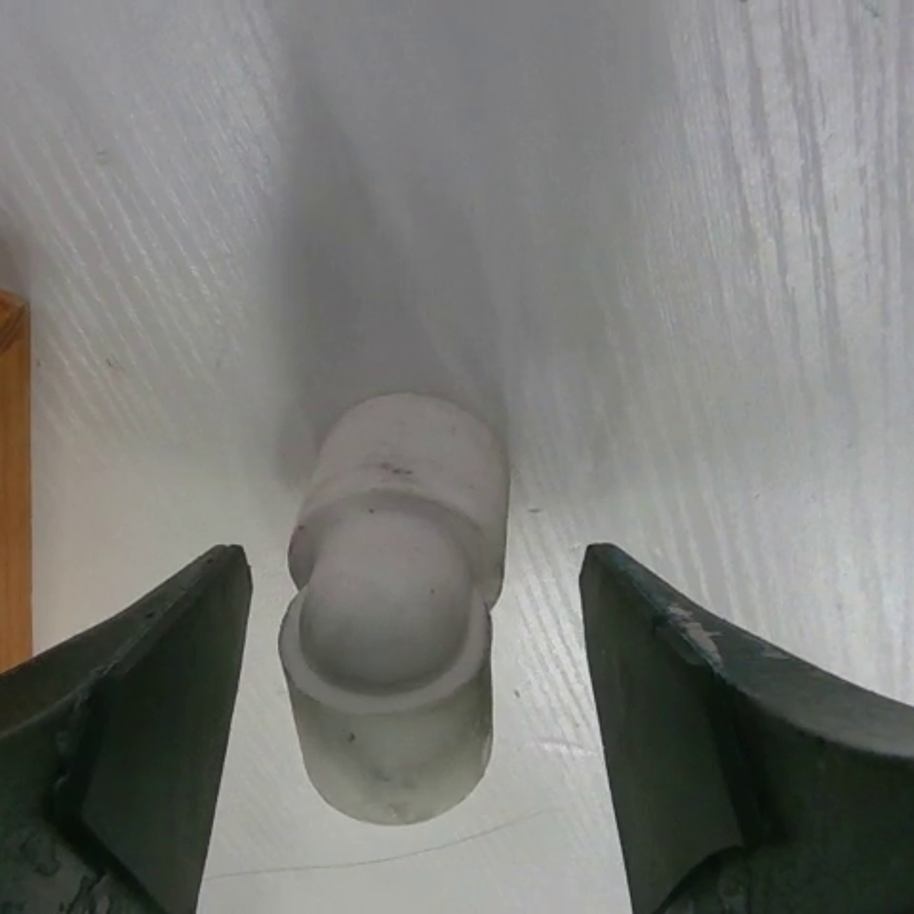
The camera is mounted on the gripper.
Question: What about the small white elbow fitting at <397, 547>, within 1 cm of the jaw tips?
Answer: No

